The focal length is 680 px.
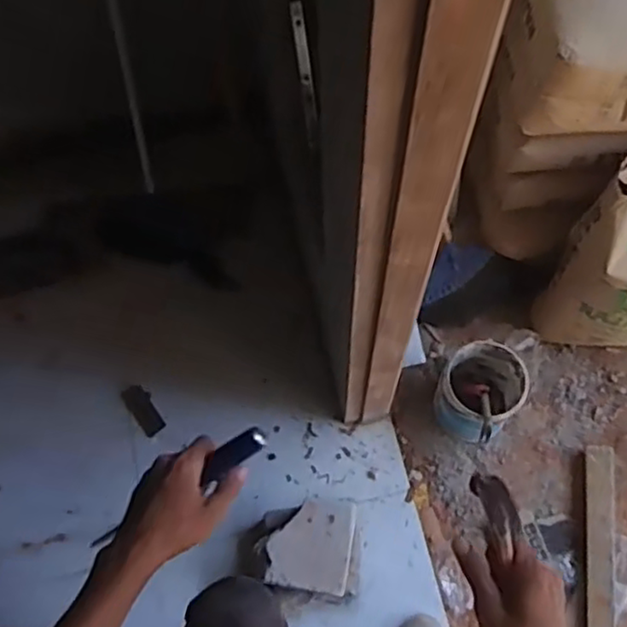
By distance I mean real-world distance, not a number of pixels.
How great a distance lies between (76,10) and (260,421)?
3.196 feet

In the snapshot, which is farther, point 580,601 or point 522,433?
point 522,433

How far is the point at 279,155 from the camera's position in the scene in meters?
1.59

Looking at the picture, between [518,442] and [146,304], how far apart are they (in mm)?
941

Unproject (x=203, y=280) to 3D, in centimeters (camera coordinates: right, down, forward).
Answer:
(-26.6, -7.9, 165.3)

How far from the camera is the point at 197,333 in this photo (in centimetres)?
165.3

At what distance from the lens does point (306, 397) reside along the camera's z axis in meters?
1.65

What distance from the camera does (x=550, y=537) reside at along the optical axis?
4.860 ft

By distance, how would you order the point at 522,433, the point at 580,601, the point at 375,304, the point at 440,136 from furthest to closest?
1. the point at 522,433
2. the point at 580,601
3. the point at 375,304
4. the point at 440,136

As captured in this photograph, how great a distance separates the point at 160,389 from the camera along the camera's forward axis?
1595 millimetres

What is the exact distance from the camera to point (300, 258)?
1.64 metres

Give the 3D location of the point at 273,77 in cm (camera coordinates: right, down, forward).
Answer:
(-8.8, -52.1, 151.6)

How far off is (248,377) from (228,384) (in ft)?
0.17

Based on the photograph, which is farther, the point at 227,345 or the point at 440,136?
the point at 227,345

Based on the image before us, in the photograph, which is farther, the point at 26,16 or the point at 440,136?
the point at 26,16

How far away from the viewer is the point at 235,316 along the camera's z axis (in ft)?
5.43

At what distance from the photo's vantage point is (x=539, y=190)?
4.847ft

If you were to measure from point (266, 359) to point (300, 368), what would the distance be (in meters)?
0.09

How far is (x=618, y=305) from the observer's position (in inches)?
57.48

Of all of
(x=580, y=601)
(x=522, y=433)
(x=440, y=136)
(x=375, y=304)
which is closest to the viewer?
(x=440, y=136)

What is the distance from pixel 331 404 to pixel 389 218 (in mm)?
954

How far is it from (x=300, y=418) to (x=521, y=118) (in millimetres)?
802

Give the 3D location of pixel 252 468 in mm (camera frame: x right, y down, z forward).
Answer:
(-138, 351, 1522)
